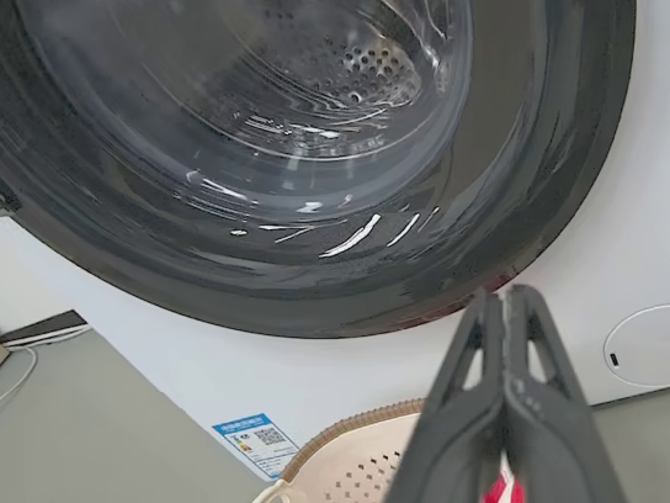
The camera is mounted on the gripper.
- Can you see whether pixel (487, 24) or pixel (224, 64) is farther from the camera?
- Pixel (224, 64).
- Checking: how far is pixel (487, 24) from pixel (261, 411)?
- About 18.1 in.
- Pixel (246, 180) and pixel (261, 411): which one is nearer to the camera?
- Pixel (246, 180).
